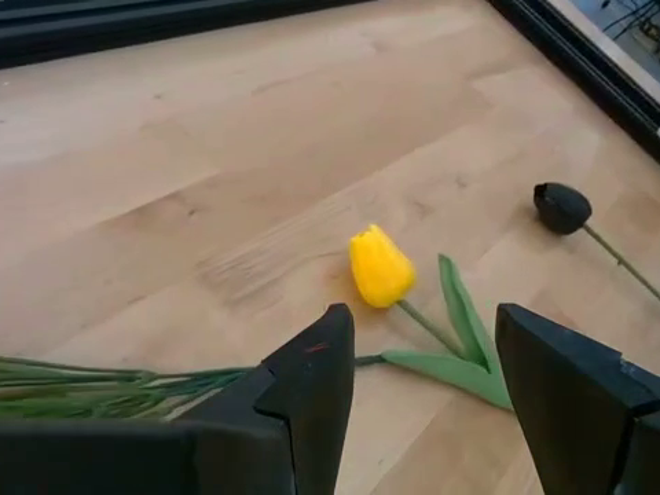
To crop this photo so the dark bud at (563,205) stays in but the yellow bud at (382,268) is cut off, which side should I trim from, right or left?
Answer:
left
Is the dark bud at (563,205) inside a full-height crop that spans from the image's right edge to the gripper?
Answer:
yes
